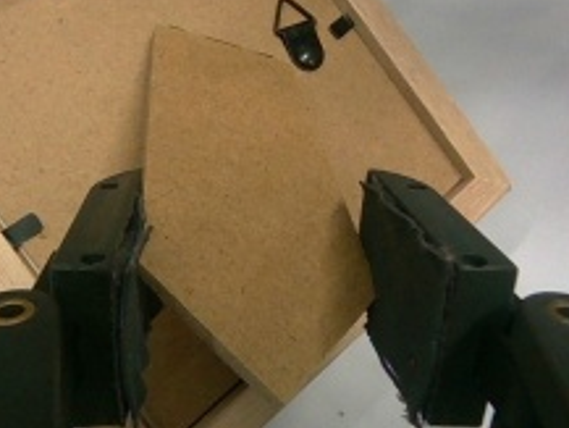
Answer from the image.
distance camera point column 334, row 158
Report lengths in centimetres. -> ~13.8 cm
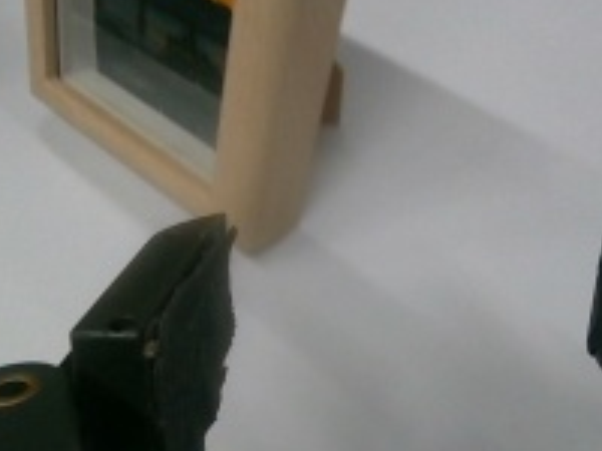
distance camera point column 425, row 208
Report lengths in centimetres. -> ~23.0 cm
